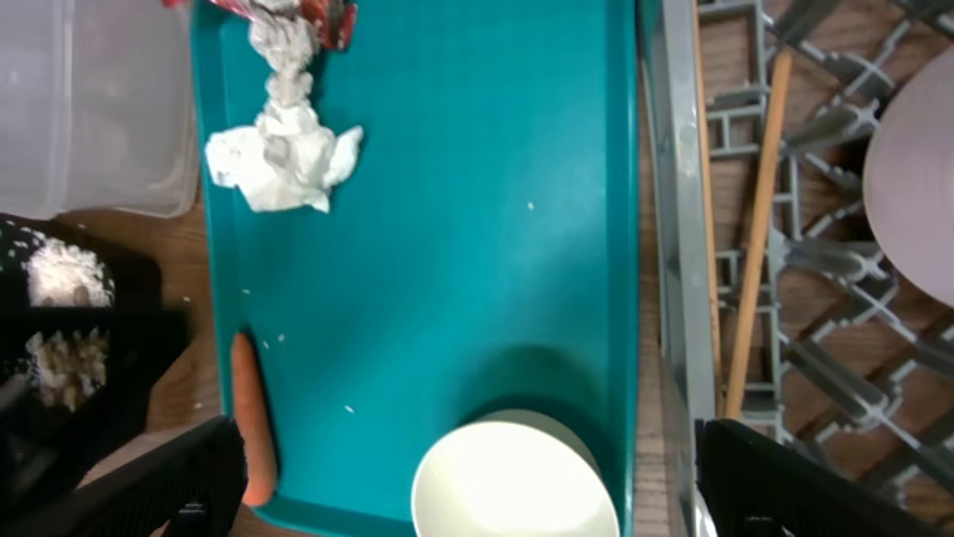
1. The wooden stick at (x=753, y=237) is not as close as the red-and-white wrapper at (x=331, y=21) to which side edge of the photo, right or left?
Left
2. From the camera's view, which side of the gripper is the wooden stick at (x=753, y=237) not on, left or right?
Left
3. If you convert top-origin pixel y to y-up coordinates using y' = height - y, which has the larger y', the wooden stick at (x=753, y=237) or the red-and-white wrapper at (x=331, y=21)?
The red-and-white wrapper
